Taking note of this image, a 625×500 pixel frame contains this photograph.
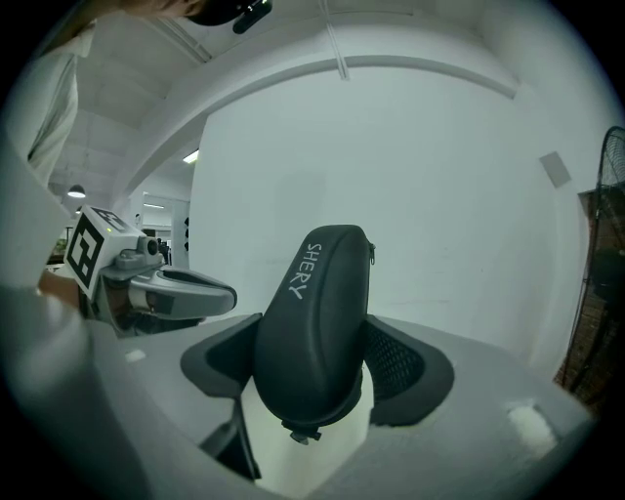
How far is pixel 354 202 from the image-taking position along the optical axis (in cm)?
50.6

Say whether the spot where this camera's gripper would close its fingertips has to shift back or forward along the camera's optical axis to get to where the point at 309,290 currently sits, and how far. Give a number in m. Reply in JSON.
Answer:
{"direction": "back", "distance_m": 0.026}

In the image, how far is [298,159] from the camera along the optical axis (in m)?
0.55

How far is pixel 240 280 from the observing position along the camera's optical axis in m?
0.65

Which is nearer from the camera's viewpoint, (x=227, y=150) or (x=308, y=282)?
(x=308, y=282)

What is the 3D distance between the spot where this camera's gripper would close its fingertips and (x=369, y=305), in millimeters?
477

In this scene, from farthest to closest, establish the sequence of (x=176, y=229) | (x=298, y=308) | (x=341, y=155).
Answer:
1. (x=176, y=229)
2. (x=341, y=155)
3. (x=298, y=308)

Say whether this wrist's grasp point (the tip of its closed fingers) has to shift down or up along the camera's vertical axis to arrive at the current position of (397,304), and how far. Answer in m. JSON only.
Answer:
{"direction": "down", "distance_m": 0.151}

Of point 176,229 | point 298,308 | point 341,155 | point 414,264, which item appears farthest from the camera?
point 176,229

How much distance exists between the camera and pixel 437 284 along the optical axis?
436 millimetres

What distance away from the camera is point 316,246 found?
0.10 m

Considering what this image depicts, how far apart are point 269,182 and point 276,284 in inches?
17.28

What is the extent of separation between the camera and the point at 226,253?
67.2 centimetres

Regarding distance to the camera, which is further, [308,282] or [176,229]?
[176,229]

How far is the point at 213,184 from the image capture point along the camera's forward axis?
68.3 cm

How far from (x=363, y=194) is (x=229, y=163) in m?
0.69

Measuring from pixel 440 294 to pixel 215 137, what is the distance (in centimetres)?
138.9

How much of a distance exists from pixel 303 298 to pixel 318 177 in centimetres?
54.7

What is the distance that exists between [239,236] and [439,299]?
871mm

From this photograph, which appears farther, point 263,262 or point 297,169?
point 263,262

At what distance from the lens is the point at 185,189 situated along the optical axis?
2.91m

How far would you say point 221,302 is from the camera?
0.13m

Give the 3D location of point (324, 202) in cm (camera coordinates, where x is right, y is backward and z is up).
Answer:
(4.1, -53.4, 16.9)

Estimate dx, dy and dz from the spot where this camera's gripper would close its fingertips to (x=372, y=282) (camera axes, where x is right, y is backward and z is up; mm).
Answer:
(217, -393, -71)

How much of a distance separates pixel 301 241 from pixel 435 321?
0.61 metres

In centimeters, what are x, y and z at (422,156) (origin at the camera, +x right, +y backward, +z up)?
(40.7, -42.7, 34.3)

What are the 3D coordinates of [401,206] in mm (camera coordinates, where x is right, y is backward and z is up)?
(308, -463, 146)
